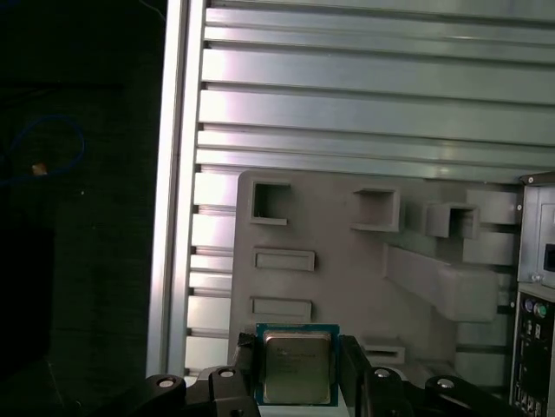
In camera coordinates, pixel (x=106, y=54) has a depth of 1176 mm.
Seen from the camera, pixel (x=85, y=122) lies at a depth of 1183 mm.
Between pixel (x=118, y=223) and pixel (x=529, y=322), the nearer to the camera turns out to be pixel (x=529, y=322).
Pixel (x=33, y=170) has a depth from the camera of 1182 mm.
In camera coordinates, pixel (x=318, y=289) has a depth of 326 mm.
